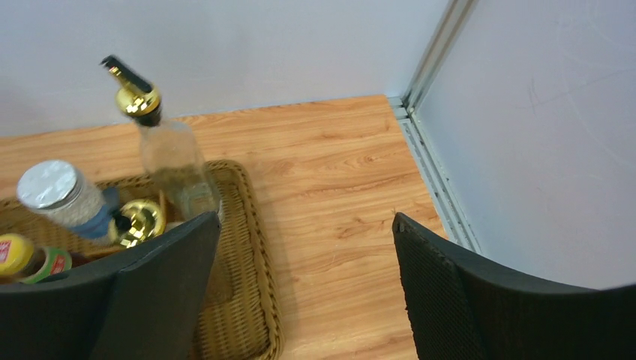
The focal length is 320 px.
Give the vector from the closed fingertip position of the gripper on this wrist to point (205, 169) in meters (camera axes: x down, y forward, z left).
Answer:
(-0.029, 0.243, 0.128)

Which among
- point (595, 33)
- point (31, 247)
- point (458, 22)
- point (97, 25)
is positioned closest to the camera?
point (31, 247)

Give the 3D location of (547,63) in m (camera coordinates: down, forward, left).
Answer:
(-0.145, 0.405, -0.294)

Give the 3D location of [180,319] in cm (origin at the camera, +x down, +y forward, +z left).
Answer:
(4.8, 10.9, 4.6)

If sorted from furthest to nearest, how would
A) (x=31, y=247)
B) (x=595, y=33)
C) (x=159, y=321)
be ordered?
(x=595, y=33)
(x=31, y=247)
(x=159, y=321)

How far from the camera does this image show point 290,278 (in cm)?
47.5

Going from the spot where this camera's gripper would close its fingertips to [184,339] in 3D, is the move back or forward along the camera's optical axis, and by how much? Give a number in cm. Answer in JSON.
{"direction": "back", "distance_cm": 3.7}

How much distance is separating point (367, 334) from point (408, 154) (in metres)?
0.325

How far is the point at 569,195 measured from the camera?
403 millimetres

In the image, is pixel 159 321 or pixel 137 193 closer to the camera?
pixel 159 321

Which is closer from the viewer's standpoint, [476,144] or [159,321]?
[159,321]

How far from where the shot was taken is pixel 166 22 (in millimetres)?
441

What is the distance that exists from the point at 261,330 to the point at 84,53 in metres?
0.456

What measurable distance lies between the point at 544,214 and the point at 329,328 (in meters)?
0.338

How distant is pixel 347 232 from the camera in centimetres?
52.1

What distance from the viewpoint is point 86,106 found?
52.8 cm

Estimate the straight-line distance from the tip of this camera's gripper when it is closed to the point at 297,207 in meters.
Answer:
0.386

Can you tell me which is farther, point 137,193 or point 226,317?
point 137,193

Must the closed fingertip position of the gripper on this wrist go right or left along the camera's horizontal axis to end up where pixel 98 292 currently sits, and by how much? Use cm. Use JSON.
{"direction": "left", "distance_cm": 4.1}

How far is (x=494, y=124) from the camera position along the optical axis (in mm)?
504

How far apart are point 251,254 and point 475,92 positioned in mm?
446

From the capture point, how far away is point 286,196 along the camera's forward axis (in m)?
0.541

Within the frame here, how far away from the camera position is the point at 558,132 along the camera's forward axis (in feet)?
1.328

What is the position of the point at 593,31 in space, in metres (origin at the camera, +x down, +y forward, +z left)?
(-0.160, 0.348, -0.303)

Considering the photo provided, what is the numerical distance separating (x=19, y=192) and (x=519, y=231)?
645 millimetres

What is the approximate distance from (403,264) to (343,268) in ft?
1.238

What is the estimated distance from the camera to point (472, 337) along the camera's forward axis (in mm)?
70
